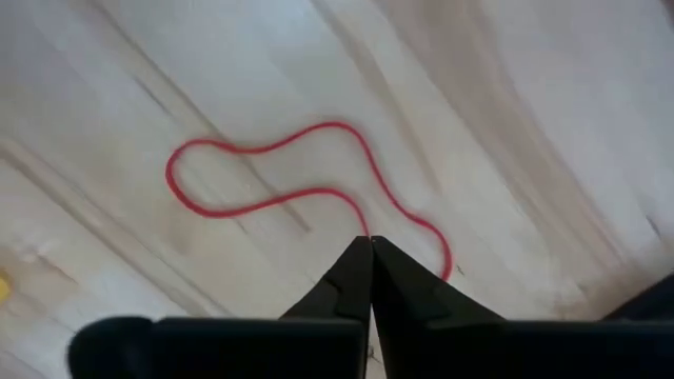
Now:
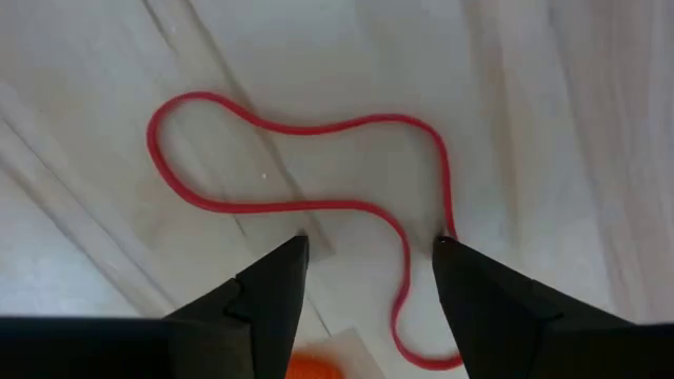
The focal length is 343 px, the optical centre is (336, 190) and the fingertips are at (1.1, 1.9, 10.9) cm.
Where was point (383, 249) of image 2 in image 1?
[343, 216]
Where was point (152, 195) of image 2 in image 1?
[175, 217]
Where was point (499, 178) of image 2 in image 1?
[407, 147]
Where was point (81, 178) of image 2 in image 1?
[129, 217]
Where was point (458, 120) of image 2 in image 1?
[365, 117]
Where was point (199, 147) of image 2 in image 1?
[201, 177]
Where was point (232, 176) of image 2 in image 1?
[226, 191]
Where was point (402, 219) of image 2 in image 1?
[350, 192]
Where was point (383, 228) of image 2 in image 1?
[339, 202]
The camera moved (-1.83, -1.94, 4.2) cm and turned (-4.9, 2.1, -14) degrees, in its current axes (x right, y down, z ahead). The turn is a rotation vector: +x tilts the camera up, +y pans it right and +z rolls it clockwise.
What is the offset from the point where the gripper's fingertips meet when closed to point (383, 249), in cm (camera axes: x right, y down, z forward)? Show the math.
In image 1: (343, 216)
Lens distortion: small
Corrected for the turn = (343, 216) rotated by (4.9, -2.1, 14) degrees = (328, 186)
Disparity in y = 186 - 249 = -63 px
Pixels from centre = 186 - 190 = -4 px
Depth = (focal length * move down - pixels from centre * move ahead) / disparity = (343 * (-1.94) - (-4) * 4.2) / (-63) = (-665.42 - (-16.8)) / (-63) = -648.62 / (-63) = 10.3 cm
Right of the camera = (x - centre x) * depth / focal length = (383 - 336) * 10.3 / 343 = 1.4 cm
Down from the camera = (y - centre y) * depth / focal length = (249 - 190) * 10.3 / 343 = 1.8 cm
Offset = (right, down, depth) - fingertips = (1.4, 1.8, 10.3) - (1.1, 1.9, 10.9) = (0.3, -0.1, -0.6) cm
Would the fingertips close on that exact spot? yes
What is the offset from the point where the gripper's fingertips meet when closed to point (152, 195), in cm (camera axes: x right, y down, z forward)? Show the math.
In image 1: (175, 217)
Lens distortion: small
Corrected for the turn = (175, 217) rotated by (4.9, -2.1, 14) degrees = (161, 146)
Disparity in y = 146 - 195 = -49 px
Pixels from centre = 146 - 190 = -44 px
Depth = (focal length * move down - pixels from centre * move ahead) / disparity = (343 * (-1.94) - (-44) * 4.2) / (-49) = (-665.42 - (-184.8)) / (-49) = -480.62 / (-49) = 9.8 cm
Right of the camera = (x - centre x) * depth / focal length = (152 - 336) * 9.8 / 343 = -5.3 cm
Down from the camera = (y - centre y) * depth / focal length = (195 - 190) * 9.8 / 343 = 0.1 cm
Offset = (right, down, depth) - fingertips = (-5.3, 0.1, 9.8) - (1.1, 1.9, 10.9) = (-6.4, -1.8, -1.1) cm
Would the fingertips close on that exact spot? no
